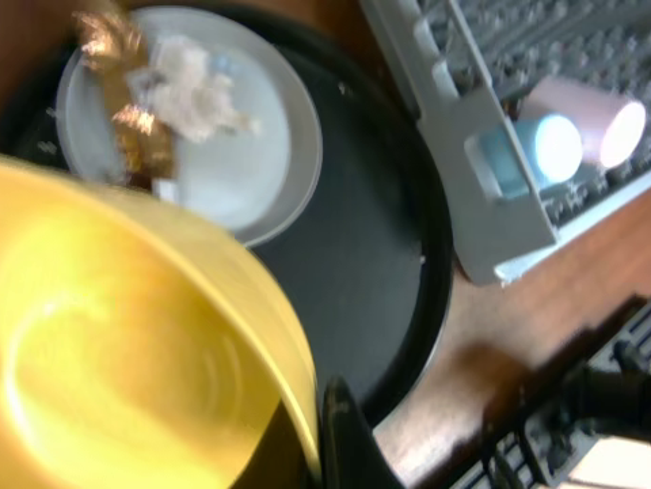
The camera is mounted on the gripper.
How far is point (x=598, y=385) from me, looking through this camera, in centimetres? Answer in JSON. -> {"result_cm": 41.7}
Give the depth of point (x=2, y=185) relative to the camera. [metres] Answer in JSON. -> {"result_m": 0.094}
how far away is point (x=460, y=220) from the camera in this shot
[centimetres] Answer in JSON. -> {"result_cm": 42.0}
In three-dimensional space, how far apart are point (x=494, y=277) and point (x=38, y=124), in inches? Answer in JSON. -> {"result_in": 15.4}
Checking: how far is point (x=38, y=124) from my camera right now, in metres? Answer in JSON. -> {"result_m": 0.289}
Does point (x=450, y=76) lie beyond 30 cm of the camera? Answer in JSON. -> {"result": true}
